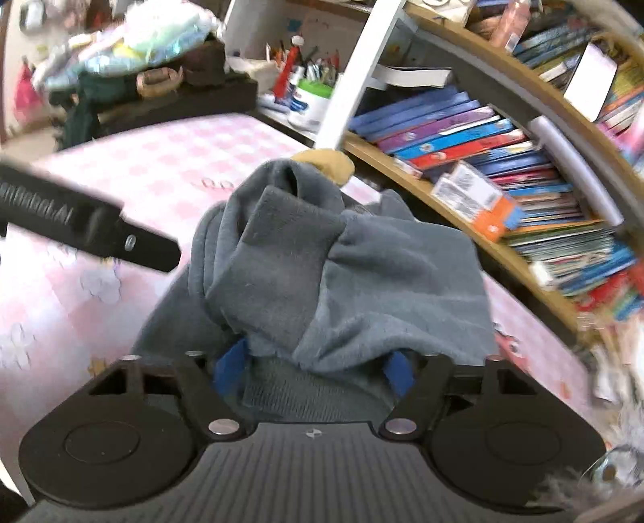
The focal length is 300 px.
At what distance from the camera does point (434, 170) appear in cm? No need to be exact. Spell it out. fifty centimetres
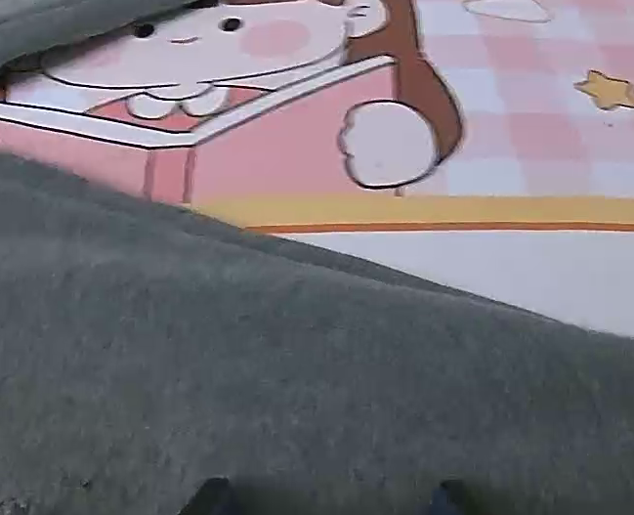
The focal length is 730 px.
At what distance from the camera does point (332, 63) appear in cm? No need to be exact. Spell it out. twenty-eight centimetres
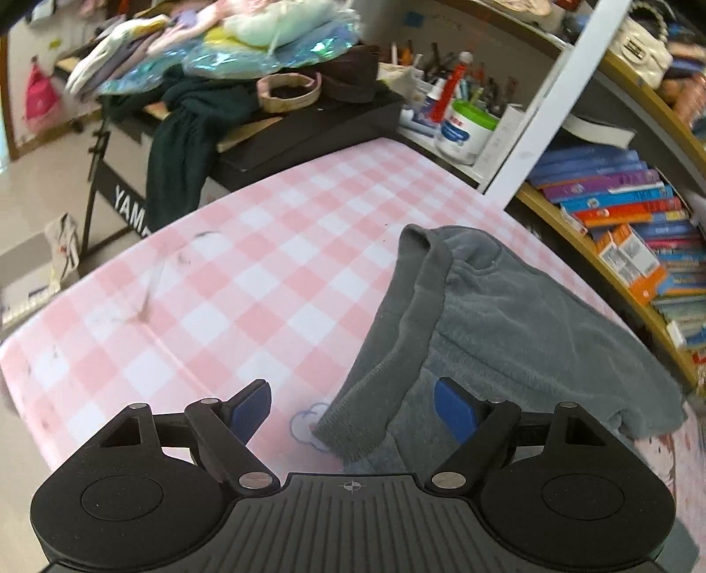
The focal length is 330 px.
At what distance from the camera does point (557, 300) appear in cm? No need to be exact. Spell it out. thirty-four centimetres
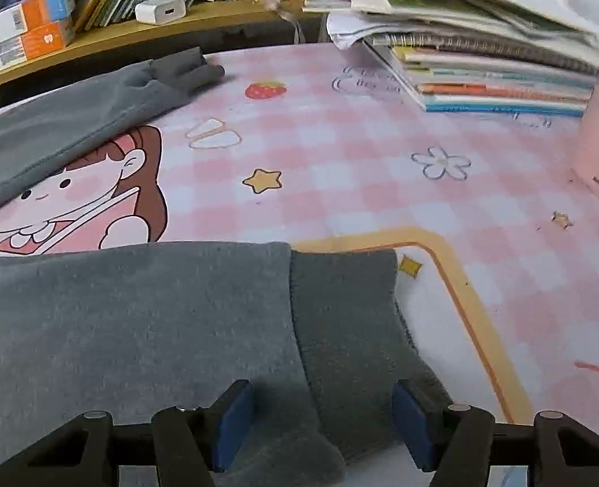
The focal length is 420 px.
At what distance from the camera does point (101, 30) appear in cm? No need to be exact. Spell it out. forty-five centimetres
